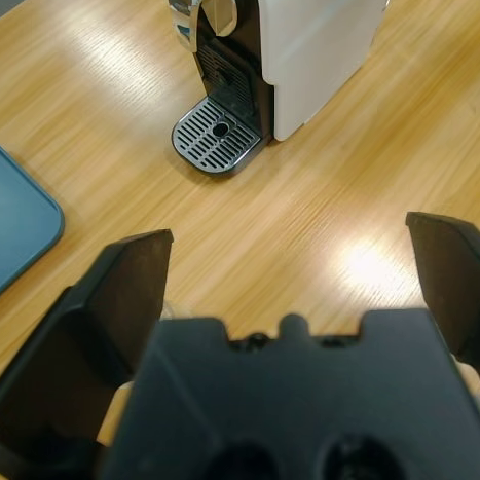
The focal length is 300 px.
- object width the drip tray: 0.084 m
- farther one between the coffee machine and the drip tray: The drip tray
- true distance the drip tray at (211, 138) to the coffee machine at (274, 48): 0.135 m
